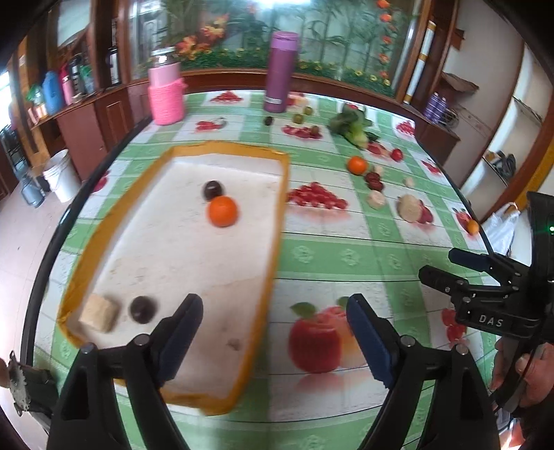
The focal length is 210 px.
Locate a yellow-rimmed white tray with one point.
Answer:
[277, 222]

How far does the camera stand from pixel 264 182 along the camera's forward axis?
0.963ft

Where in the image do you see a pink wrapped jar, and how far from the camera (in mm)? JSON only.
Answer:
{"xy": [165, 92], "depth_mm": 325}

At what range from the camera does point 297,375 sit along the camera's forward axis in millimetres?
157

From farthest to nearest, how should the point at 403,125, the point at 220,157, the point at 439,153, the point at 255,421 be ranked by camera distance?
1. the point at 439,153
2. the point at 403,125
3. the point at 220,157
4. the point at 255,421

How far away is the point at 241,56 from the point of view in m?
0.894

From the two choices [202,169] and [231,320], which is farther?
[202,169]

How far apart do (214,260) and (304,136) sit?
1.075 ft

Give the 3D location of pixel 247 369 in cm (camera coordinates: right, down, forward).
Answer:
(-1.7, 8.4, 11.7)

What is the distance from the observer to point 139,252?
206 millimetres

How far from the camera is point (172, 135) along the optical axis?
0.362 m

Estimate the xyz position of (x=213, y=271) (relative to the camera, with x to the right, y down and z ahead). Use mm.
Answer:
(-61, 33, 206)

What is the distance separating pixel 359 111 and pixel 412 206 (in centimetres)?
27.6

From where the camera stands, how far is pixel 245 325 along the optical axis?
0.178 metres

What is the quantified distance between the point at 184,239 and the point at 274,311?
0.412 feet

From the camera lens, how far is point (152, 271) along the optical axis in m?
0.196

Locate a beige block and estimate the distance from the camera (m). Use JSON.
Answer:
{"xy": [99, 313], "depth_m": 0.134}

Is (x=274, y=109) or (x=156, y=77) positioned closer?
(x=156, y=77)

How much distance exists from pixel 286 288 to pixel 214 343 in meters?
0.087

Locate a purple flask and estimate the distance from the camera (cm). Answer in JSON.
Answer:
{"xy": [279, 73], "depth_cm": 38.4}

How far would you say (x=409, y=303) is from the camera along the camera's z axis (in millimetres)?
209
